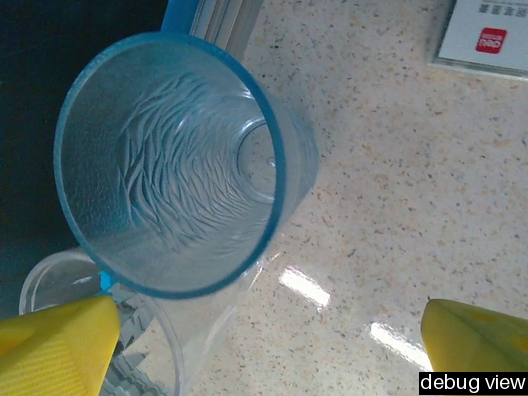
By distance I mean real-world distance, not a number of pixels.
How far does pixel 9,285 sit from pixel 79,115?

21 cm

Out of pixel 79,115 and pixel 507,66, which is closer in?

Pixel 79,115

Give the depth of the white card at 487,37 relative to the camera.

17 cm

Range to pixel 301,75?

21 cm

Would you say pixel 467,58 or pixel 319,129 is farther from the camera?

Pixel 319,129

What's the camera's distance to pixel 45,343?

7 cm

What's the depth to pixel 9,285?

24 cm

